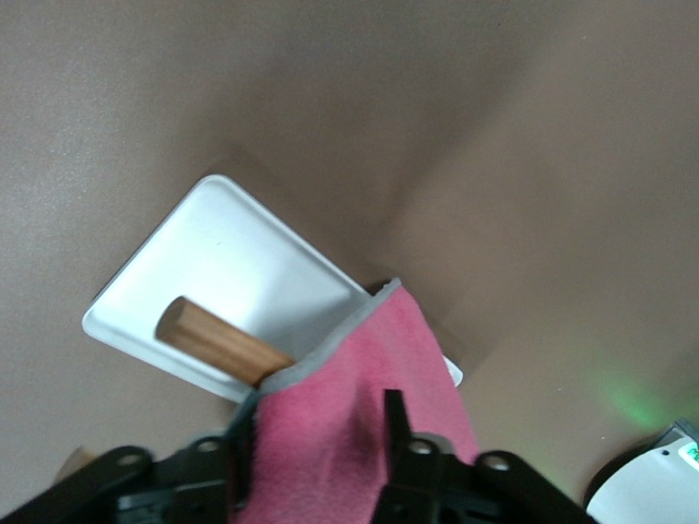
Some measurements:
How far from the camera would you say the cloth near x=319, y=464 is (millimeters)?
121mm.
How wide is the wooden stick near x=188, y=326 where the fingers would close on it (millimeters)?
12mm.
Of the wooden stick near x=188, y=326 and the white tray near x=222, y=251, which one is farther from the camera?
The white tray.
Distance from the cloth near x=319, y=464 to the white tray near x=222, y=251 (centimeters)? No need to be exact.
13cm.
